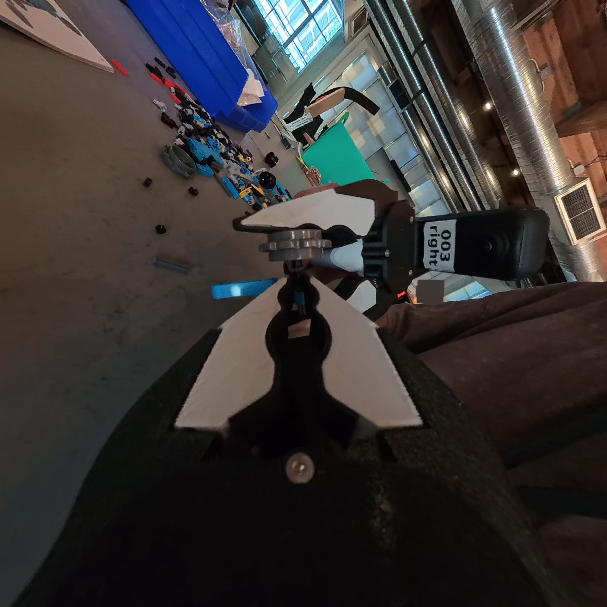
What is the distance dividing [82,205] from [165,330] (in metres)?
0.100

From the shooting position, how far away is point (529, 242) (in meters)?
0.150

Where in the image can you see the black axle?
(298, 297)

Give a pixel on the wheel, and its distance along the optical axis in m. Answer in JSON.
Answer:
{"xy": [295, 244], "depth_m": 0.127}

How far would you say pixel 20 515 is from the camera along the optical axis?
3.54 inches

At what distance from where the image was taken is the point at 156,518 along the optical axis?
0.045 m

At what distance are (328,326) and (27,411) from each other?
0.127 meters

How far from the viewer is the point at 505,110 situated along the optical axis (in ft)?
9.506

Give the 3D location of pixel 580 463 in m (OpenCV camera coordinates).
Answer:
(0.216, 0.125, 0.199)

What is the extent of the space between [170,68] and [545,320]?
0.672m

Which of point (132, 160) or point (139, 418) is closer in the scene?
point (139, 418)

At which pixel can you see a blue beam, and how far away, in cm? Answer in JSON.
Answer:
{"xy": [243, 289], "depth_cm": 13.7}

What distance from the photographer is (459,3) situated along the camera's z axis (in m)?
2.577

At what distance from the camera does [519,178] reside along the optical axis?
399.1 centimetres

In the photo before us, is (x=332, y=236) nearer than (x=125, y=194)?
Yes

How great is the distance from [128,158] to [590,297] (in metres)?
0.528

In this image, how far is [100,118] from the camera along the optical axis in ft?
0.753

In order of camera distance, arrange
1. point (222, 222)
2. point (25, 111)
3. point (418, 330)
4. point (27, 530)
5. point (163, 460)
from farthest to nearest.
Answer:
point (418, 330) → point (222, 222) → point (25, 111) → point (27, 530) → point (163, 460)

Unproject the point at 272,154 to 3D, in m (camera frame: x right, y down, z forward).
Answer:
(-0.077, -0.374, 0.639)

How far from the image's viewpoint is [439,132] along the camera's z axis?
4699 millimetres

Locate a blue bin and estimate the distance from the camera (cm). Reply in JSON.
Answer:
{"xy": [203, 62], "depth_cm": 43.9}
